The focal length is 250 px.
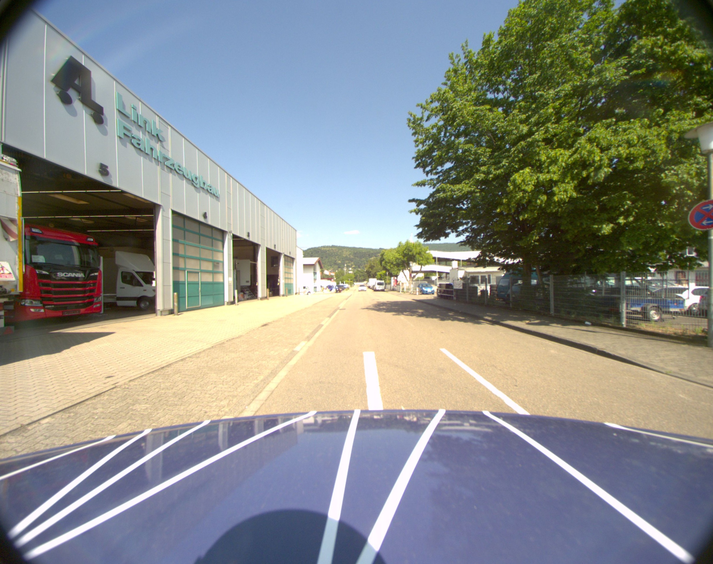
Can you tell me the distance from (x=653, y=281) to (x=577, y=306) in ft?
15.2

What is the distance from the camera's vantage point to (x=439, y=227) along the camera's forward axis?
39.6 feet

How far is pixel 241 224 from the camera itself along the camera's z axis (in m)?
17.8

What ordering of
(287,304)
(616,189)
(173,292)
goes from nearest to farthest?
(616,189), (173,292), (287,304)

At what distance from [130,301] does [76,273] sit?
14.8ft

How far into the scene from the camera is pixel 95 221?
980 inches

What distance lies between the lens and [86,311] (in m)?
9.25

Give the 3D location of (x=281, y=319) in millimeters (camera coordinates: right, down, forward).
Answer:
(-3480, 1584, 11365)

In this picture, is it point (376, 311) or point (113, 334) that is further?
point (376, 311)

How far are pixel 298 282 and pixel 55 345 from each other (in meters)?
27.2

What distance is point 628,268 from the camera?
7.25m

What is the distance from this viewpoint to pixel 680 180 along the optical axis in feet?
18.7

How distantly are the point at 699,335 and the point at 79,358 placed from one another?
1377cm

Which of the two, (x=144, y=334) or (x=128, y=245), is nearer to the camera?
(x=144, y=334)

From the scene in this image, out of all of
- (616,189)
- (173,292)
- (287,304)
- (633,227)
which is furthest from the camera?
(287,304)

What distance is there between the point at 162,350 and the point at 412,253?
44121 millimetres

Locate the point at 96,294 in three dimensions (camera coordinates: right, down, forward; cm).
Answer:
(-1008, 38, 966)

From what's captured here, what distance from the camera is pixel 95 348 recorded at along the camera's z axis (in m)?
6.14

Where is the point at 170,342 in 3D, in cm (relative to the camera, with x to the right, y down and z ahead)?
(-519, 158, 691)

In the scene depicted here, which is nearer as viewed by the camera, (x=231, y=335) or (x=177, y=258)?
(x=231, y=335)

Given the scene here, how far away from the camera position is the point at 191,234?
12951 mm

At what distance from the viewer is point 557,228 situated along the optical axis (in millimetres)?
11020

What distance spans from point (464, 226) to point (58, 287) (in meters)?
17.5
